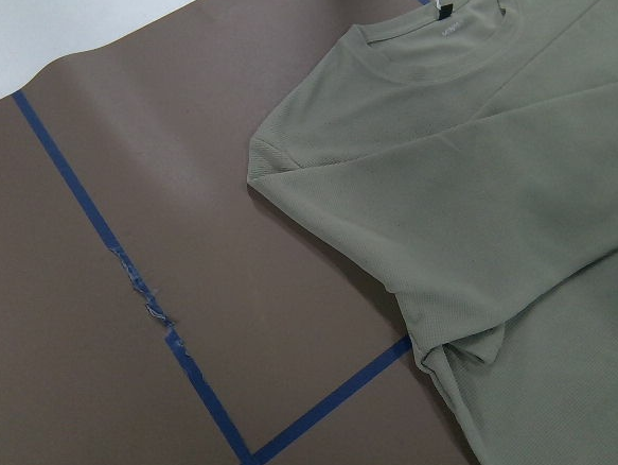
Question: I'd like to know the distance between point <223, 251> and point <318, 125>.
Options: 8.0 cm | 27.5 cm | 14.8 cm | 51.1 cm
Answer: 14.8 cm

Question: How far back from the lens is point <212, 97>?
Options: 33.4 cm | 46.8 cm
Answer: 46.8 cm

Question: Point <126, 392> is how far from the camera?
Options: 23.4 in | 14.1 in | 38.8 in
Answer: 14.1 in

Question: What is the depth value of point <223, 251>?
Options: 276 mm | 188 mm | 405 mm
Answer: 405 mm

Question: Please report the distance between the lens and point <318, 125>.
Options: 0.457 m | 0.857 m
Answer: 0.457 m

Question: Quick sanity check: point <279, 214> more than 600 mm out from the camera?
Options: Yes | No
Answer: No

